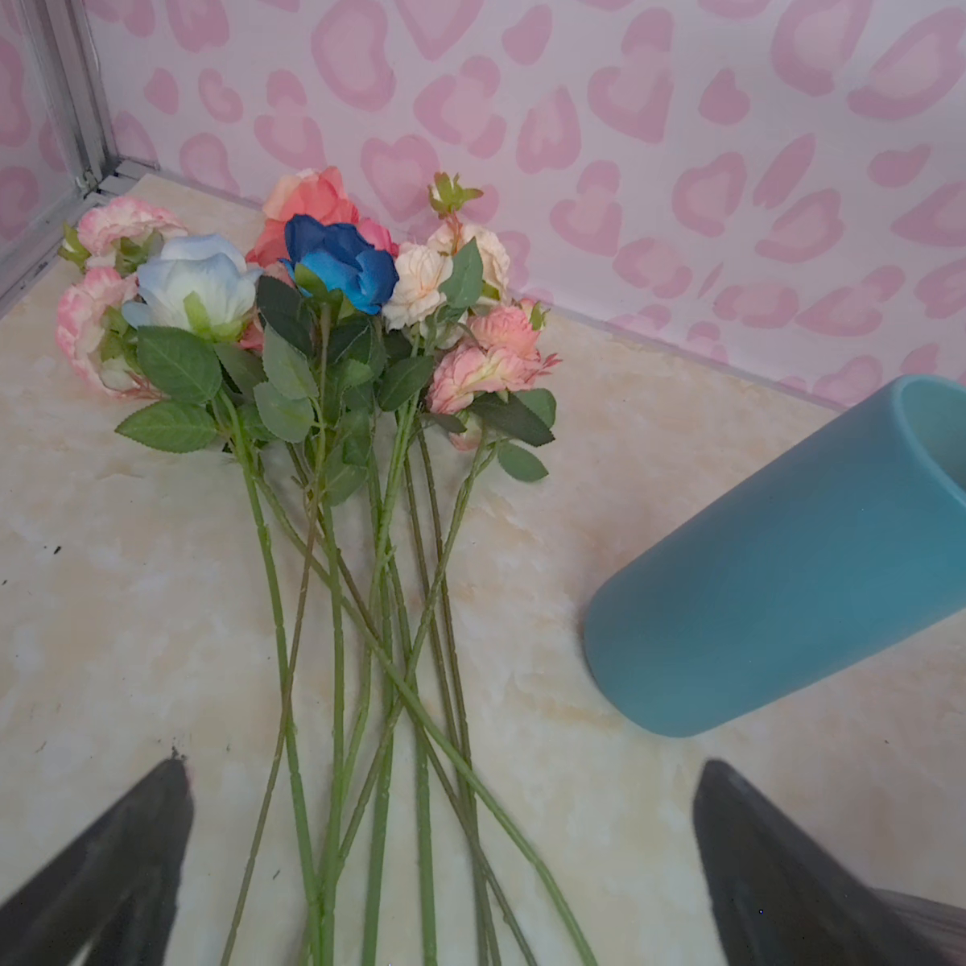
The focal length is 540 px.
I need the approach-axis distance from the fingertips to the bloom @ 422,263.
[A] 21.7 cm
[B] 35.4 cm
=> [B] 35.4 cm
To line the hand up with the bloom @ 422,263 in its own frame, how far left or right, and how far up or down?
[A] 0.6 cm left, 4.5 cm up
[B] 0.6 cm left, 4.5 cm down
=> [A] 0.6 cm left, 4.5 cm up
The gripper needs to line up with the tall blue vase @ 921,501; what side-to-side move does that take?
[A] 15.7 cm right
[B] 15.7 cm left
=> [A] 15.7 cm right
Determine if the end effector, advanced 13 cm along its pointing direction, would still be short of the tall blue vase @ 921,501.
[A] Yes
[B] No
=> [B] No
